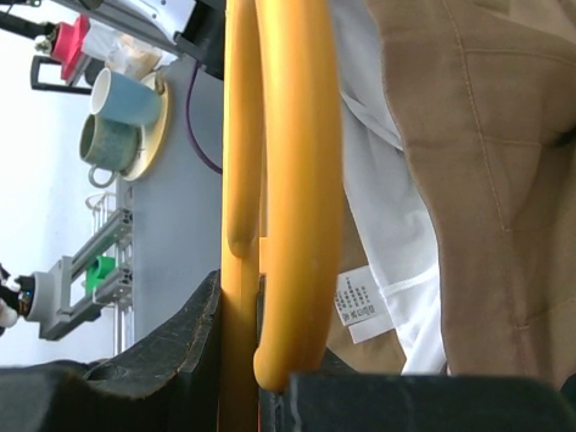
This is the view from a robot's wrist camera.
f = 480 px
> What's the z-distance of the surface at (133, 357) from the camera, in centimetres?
8.2 cm.
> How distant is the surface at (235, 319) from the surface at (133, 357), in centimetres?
3.1 cm.
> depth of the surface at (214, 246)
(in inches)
25.2 in.
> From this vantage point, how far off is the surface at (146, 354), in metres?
0.082 m.
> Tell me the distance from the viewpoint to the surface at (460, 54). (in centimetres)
20.7 cm.
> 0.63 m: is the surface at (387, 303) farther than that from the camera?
No.
